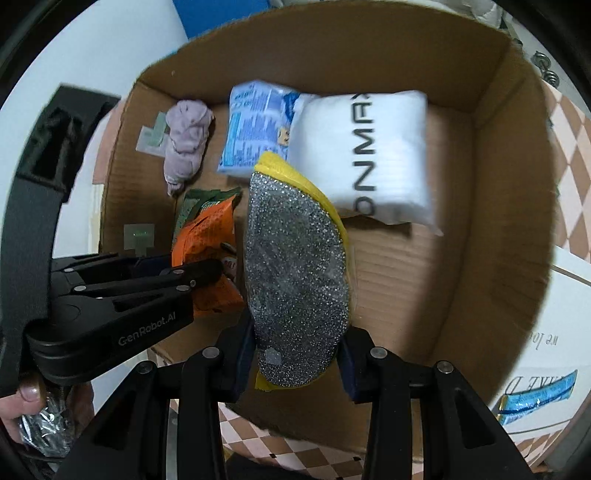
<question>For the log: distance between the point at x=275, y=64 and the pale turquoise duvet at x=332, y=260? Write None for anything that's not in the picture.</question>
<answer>None</answer>
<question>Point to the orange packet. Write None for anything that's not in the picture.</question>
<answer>x=207, y=236</answer>
